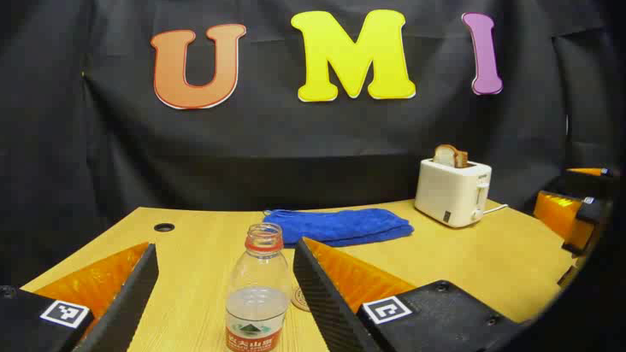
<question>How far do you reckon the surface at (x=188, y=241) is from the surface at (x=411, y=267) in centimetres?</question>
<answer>43.4 cm</answer>
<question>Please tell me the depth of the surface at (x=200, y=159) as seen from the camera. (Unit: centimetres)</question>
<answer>66.7 cm</answer>
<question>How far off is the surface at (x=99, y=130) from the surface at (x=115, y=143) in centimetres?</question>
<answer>7.0 cm</answer>
